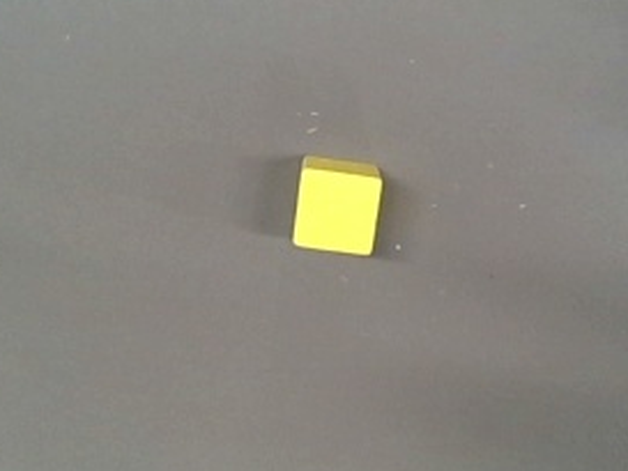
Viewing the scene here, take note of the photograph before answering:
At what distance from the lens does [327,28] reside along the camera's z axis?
0.565 m

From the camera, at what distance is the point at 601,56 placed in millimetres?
561

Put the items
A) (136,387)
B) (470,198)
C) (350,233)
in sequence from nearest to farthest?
(350,233), (470,198), (136,387)

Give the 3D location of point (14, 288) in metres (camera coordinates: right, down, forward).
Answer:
(-0.206, 0.036, 0.620)

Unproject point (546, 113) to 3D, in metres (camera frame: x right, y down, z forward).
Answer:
(0.151, -0.079, 0.572)

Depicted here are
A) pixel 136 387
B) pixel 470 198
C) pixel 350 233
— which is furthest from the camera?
pixel 136 387

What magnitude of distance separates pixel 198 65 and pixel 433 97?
0.153 metres

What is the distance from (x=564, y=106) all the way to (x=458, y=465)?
26.3 cm

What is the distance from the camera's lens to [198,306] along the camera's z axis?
616 mm

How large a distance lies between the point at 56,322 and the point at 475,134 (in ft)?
1.031

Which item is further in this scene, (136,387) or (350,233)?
(136,387)

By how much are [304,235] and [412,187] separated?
87 mm

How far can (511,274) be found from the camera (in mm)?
600

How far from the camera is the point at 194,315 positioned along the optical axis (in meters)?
0.618

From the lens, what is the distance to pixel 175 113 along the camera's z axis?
0.584m

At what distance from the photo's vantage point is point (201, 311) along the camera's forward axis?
0.617 m

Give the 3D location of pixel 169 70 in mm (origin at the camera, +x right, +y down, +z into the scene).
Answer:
(-94, -108, 577)

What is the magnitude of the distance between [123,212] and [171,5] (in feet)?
0.462

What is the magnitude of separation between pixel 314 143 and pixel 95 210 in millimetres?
154

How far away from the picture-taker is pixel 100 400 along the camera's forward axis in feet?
2.092

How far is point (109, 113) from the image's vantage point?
58.6cm

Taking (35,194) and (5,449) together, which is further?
(5,449)
